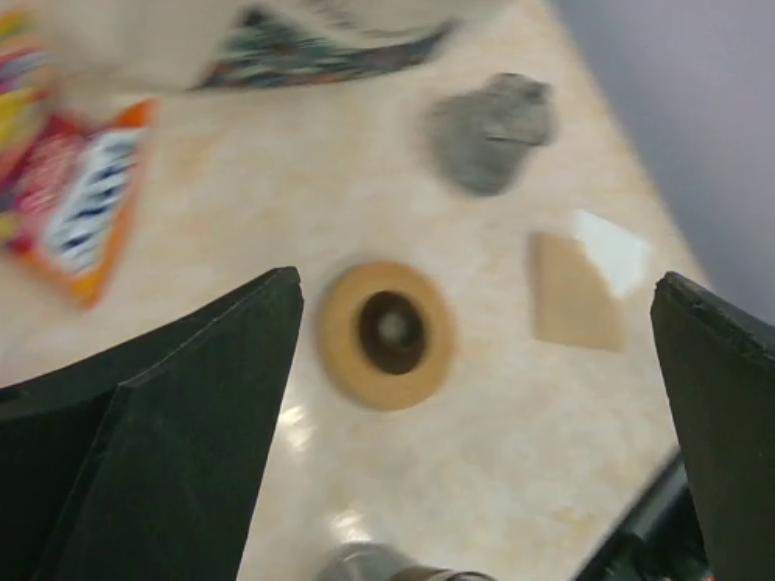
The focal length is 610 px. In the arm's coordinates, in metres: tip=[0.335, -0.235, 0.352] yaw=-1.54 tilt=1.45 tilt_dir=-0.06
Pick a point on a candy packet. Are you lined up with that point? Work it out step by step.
Candy packet: at (50, 178)
Spot straight below the gripper: (183, 466)
Offset right in the picture ≈ -0.120 m
Offset up in the picture ≈ 0.133 m
Picture right, in the arm's axes = (cos(yaw), sin(yaw)) = (cos(-1.54), sin(-1.54)) = (0.031, -1.000)
Picture up, in the arm's axes = (-sin(yaw), cos(yaw)) = (1.000, 0.031)
Move = offset right × picture right + offset up × picture up = -0.120 × (0.031, -1.000) + 0.133 × (1.000, 0.031) = (0.129, 0.124) m
New position = tip + move = (0.335, -0.235) + (0.129, 0.124) = (0.464, -0.111) m
Length of the move = √(0.129² + 0.124²) = 0.179 m
Lined up (within 0.02 m)? 0.179 ≥ 0.02, so no
